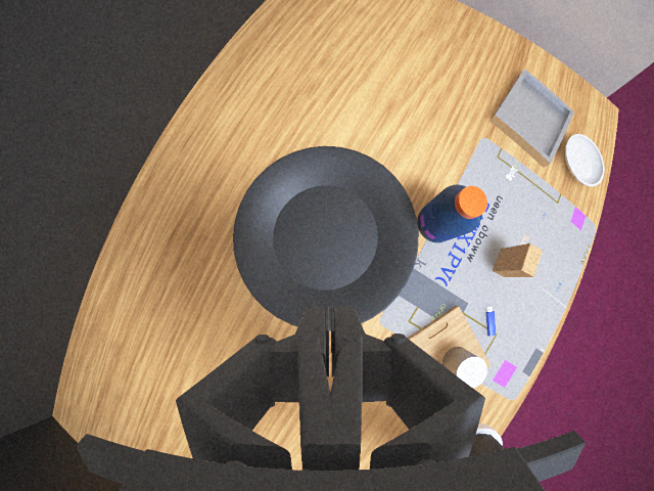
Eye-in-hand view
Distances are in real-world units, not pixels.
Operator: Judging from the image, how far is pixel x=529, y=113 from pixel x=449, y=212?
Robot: Roughly 28.7 centimetres
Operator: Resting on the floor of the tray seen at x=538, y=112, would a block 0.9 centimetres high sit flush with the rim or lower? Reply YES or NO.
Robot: YES
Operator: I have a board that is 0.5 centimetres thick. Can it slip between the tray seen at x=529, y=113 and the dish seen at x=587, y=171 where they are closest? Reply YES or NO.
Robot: YES
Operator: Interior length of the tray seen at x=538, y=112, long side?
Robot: Roughly 11.4 centimetres
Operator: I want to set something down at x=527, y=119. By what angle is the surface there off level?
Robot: Roughly 0°
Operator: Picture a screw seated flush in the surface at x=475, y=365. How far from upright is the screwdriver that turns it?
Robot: Roughly 0°
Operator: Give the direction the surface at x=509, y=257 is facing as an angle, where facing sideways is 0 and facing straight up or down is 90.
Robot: Roughly 0°
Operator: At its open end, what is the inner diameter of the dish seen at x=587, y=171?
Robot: Roughly 8.2 centimetres
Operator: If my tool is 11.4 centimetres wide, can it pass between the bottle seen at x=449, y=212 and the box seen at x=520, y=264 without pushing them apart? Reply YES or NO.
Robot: NO
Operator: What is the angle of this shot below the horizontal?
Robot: Roughly 84°
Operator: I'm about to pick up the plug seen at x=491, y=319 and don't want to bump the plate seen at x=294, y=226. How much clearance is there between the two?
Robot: Roughly 12.2 centimetres
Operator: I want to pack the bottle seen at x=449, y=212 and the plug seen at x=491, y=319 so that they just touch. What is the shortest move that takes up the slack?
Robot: Roughly 10.8 centimetres
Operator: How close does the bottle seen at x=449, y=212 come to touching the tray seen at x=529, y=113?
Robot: Roughly 15.9 centimetres
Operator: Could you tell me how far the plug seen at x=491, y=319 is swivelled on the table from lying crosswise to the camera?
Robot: Roughly 83°
